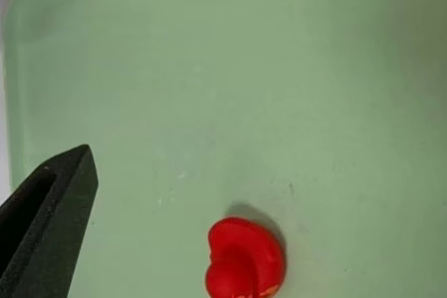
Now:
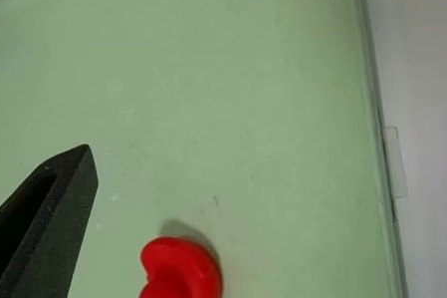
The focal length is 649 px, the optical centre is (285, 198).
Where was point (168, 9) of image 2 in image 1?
[270, 0]
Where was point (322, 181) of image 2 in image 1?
[407, 179]
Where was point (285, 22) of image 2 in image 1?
[391, 24]
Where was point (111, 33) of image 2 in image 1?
[205, 17]
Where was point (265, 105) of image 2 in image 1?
[358, 100]
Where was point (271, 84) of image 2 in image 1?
[368, 81]
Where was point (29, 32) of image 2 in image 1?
[115, 7]
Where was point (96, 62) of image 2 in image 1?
[183, 43]
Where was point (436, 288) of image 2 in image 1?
out of view
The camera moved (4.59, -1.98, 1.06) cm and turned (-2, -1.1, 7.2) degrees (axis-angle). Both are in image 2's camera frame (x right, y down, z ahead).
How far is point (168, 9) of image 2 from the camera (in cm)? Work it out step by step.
Match in image 1: (270, 0)
Lens distortion: small
Without the rotation = (270, 0) rotated by (2, 1.1, -7.2) degrees = (256, -22)
Shift in x = 256 - 168 = 88 px
Pixels from centre = 256 - 285 = -29 px
Depth = (focal length * move right - pixels from centre * move ahead) / shift = (649 * 4.59 - (-29) * 1.06) / 88 = (2978.91 - (-30.74)) / 88 = 3009.65 / 88 = 34.2 cm
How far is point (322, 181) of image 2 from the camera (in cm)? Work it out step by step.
Match in image 1: (407, 179)
Lens distortion: small
Without the rotation = (407, 179) rotated by (2, 1.1, -7.2) degrees = (415, 140)
Shift in x = 415 - 322 = 93 px
Pixels from centre = 415 - 285 = 130 px
Depth = (focal length * move right - pixels from centre * move ahead) / shift = (649 * 4.59 - 130 * 1.06) / 93 = (2978.91 - 137.8) / 93 = 2841.11 / 93 = 30.5 cm
